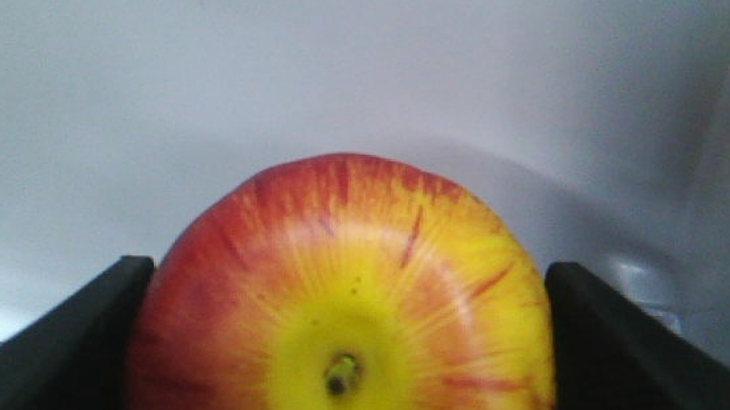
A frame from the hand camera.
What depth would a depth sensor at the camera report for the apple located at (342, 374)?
0.094 metres

